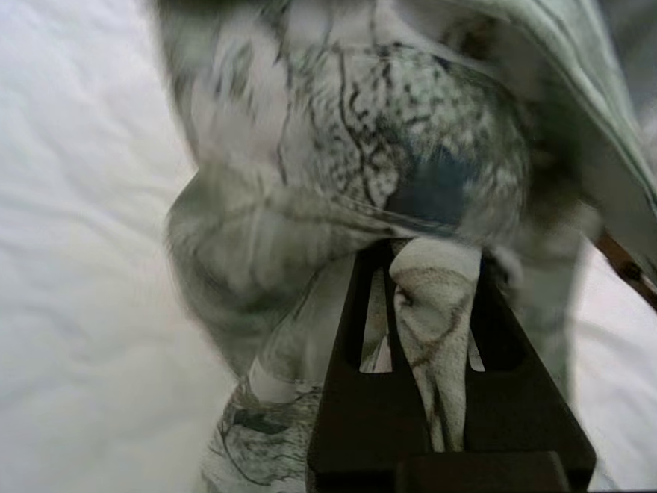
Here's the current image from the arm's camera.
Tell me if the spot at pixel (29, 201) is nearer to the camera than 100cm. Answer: Yes.
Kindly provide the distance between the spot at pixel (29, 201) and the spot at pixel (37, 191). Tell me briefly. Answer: Roughly 1.1cm.
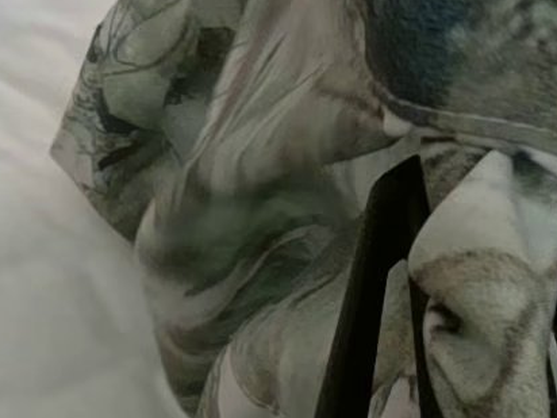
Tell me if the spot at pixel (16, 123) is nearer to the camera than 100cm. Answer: Yes.
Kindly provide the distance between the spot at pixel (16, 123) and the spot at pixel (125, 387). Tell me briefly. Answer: Roughly 15.8cm.
